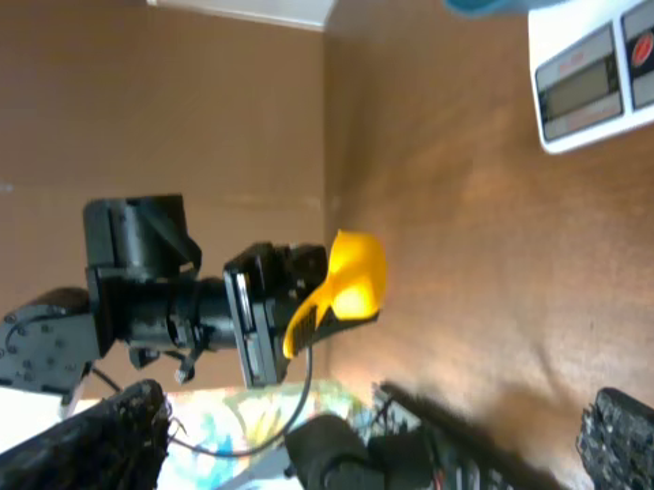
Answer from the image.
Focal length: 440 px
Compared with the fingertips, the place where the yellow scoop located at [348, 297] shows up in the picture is higher.
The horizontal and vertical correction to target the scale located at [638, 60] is 14.5 centimetres to the right and 6.3 centimetres up.
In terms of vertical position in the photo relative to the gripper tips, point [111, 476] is further down.
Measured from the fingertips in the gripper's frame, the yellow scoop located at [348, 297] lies 2.4 centimetres to the left, 9.0 centimetres down and 19.2 centimetres forward.
